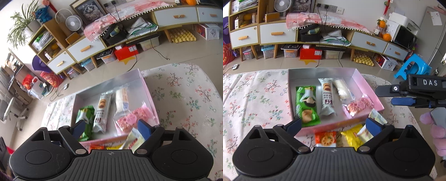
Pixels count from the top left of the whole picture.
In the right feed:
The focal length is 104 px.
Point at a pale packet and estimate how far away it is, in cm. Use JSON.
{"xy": [377, 117], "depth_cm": 25.1}
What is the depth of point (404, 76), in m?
1.09
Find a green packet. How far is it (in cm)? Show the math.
Position in the image: (306, 102)
Opposite edges: (295, 107), (316, 104)
Size in the image = √((316 - 295)² + (107 - 104)²) = 21 px
True size ≈ 4.7 cm
Distance from the camera = focal length · true size / size in the image = 104 · 4.7 / 21 = 23.3 cm
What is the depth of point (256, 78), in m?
0.29
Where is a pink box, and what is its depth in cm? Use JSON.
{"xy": [367, 89], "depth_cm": 33.8}
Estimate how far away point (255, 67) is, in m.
0.78
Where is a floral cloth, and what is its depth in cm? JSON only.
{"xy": [258, 97], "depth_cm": 24.5}
